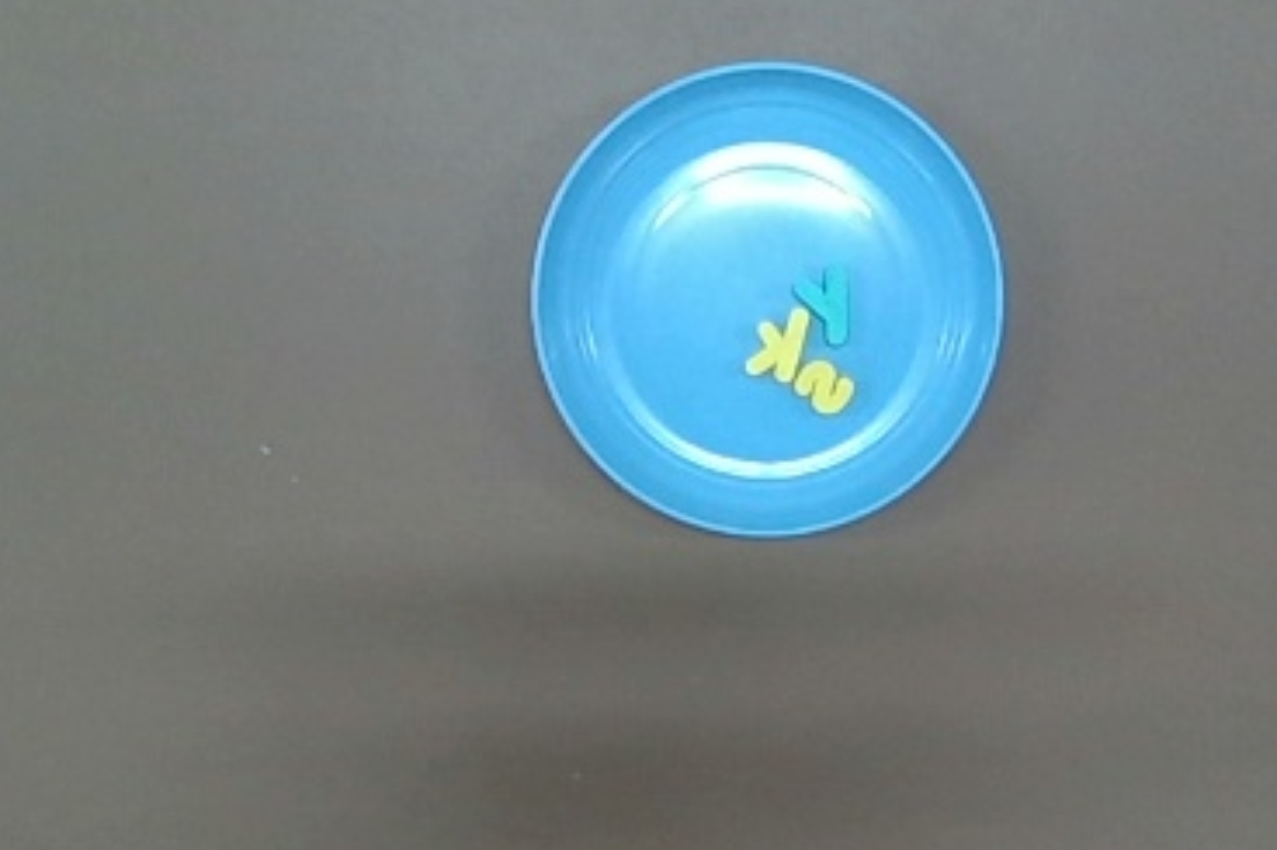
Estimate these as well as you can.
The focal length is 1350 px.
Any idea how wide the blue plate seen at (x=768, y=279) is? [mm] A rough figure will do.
From the image, the width of the blue plate seen at (x=768, y=279) is estimated at 196 mm.
